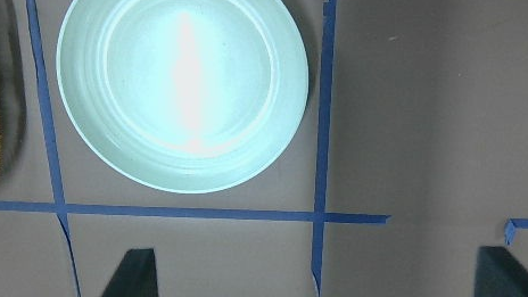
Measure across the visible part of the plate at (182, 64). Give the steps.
Real size ≈ 19.7 cm
Edges: (67, 12), (297, 127)
Size in pixels = √((297 - 67)² + (127 - 12)²) = 257 px
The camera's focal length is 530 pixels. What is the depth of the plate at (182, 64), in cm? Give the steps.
Depth = focal length × real size / size in pixels = 530 × 19.7 / 257 = 40.6 cm
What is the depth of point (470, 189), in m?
0.46
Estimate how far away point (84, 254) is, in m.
0.51
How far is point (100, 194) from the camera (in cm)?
48.3
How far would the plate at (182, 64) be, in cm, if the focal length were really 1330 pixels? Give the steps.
Depth = focal length × real size / size in pixels = 1330 × 19.7 / 257 = 101.9 cm
